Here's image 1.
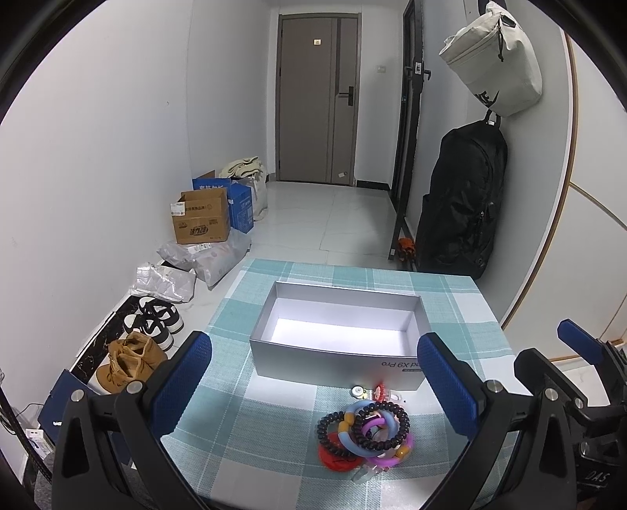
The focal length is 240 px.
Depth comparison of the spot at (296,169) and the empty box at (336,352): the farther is the spot at (296,169).
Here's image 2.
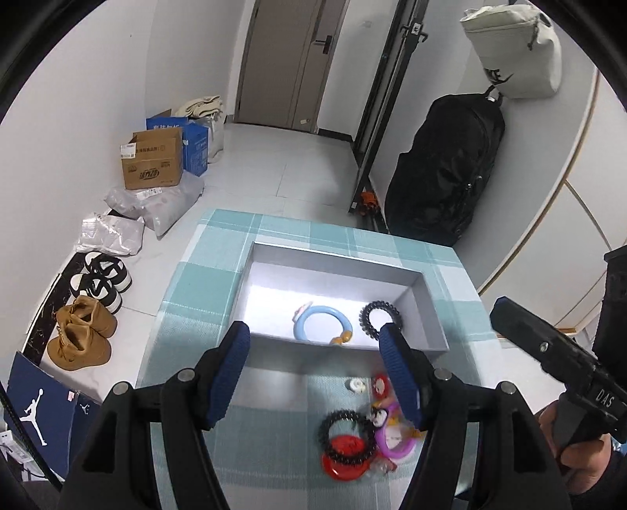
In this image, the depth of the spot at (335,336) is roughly 0.24m.
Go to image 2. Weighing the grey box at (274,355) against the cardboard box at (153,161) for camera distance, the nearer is the grey box.
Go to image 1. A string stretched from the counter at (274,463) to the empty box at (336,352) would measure 0.12m.
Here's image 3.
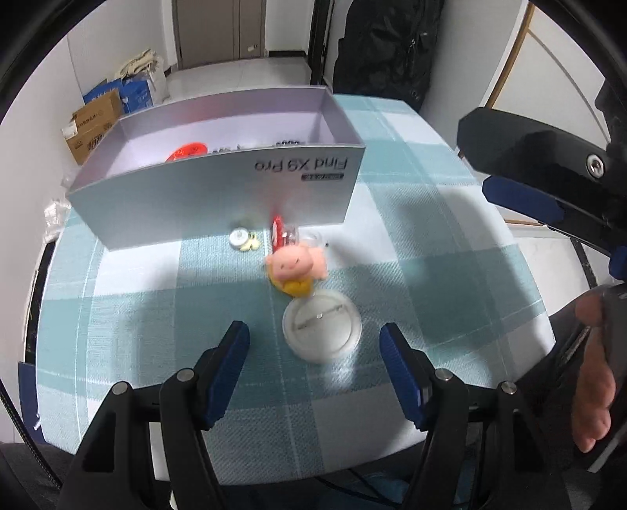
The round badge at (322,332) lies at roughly 0.12m from the camera.
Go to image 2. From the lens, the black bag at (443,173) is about 0.44m away.
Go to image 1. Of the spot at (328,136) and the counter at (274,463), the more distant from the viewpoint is the spot at (328,136).
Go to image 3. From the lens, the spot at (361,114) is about 0.25m away.
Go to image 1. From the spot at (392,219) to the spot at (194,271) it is 1.40m.
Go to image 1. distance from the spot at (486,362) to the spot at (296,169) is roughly 2.53m
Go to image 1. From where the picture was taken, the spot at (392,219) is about 1.74m away.
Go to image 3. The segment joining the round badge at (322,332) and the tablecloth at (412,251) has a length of 0.08m.
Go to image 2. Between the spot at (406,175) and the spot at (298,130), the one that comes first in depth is the spot at (406,175).
